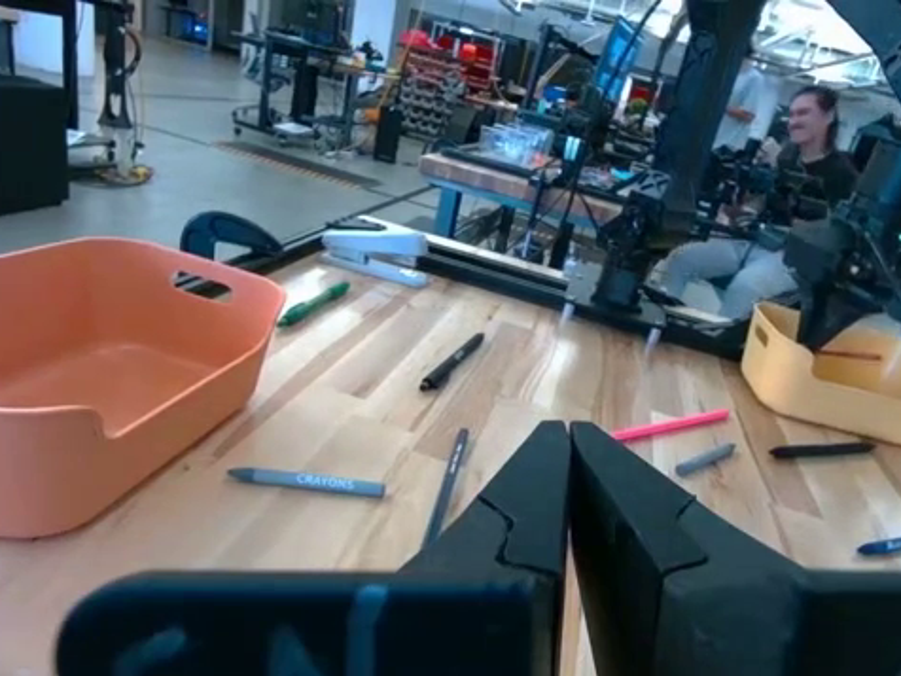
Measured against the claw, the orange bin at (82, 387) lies left.
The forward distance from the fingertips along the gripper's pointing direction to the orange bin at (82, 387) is 25 centimetres.
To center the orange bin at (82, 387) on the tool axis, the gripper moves 29 centimetres to the left and 10 centimetres down.
